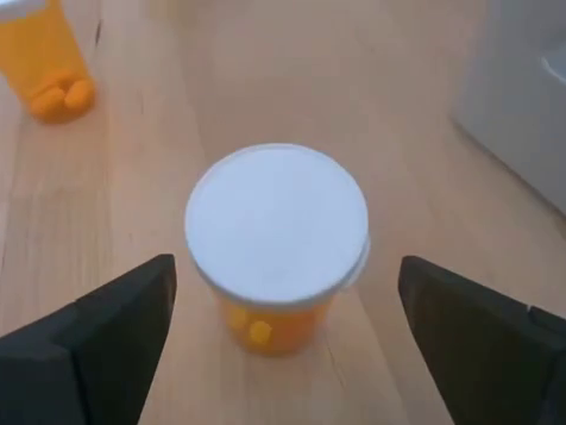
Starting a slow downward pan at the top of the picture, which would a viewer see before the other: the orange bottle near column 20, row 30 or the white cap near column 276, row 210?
the orange bottle
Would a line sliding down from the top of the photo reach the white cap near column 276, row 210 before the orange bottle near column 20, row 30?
no
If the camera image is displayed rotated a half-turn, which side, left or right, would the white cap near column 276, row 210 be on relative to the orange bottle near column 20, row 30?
left
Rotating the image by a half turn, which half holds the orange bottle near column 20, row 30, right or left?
right
